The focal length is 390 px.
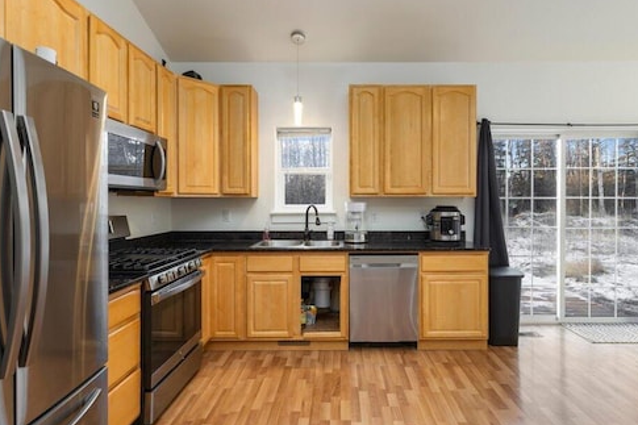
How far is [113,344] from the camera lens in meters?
2.02

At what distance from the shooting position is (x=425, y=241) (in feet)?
12.7

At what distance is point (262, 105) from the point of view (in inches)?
160

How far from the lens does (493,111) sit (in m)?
3.91

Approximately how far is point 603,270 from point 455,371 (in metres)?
2.28

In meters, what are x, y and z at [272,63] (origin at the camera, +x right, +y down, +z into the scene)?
(-0.47, -1.55, 4.03)

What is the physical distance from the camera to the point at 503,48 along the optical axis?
369 centimetres

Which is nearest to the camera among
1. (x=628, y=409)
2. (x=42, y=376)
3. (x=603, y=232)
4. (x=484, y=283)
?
(x=42, y=376)

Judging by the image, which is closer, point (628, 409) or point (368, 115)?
point (628, 409)

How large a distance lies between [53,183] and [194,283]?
5.76 feet

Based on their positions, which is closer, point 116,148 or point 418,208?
point 116,148

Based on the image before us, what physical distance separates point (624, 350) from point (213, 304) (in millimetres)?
3622

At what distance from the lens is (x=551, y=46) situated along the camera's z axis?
3651 mm

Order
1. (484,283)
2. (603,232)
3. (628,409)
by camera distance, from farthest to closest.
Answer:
(603,232) > (484,283) > (628,409)

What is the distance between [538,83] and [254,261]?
3395 mm

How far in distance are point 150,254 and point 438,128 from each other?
2699 mm

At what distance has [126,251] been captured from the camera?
9.97 ft

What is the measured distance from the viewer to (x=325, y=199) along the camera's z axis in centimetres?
410

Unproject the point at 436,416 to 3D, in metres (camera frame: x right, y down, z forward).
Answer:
(0.72, 1.24, 2.34)

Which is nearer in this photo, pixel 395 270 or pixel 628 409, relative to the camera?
pixel 628 409

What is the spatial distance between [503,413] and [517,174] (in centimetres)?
252

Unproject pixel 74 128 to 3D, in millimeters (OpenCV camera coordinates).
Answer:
(-841, -292, 1380)

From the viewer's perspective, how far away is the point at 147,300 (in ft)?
7.55
